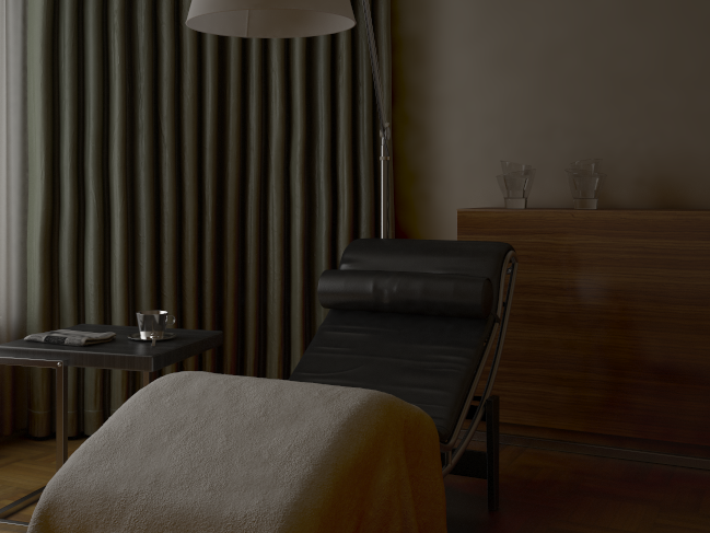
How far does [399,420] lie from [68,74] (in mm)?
2095

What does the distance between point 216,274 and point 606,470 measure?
5.40ft

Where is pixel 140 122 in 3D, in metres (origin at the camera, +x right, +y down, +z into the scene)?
(-0.84, -0.57, 3.73)

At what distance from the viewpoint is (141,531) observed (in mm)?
1916

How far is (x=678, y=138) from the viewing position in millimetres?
3888

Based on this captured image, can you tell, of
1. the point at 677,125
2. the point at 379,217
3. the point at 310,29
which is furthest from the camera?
the point at 379,217

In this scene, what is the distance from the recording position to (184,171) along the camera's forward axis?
3834 millimetres

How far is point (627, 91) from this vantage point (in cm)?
395

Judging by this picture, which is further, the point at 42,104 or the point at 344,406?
the point at 42,104

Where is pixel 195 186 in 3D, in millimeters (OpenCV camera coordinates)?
(-643, -321, 3845)

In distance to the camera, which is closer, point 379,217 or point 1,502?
point 1,502

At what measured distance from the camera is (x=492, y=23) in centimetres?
414

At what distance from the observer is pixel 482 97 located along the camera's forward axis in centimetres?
418

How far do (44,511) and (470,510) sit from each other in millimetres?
1448

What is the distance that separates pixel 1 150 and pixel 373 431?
214cm

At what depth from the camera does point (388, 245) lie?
11.0ft

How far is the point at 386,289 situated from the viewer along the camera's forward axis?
312 cm

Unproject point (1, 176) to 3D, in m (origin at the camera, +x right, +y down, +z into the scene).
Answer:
(-1.34, -0.34, 3.57)

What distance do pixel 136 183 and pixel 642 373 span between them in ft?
6.62

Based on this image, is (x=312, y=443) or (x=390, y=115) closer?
(x=312, y=443)

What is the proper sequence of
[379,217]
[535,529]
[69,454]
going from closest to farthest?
1. [535,529]
2. [69,454]
3. [379,217]

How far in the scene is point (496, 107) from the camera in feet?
13.7

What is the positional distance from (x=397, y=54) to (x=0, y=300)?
2.02 meters
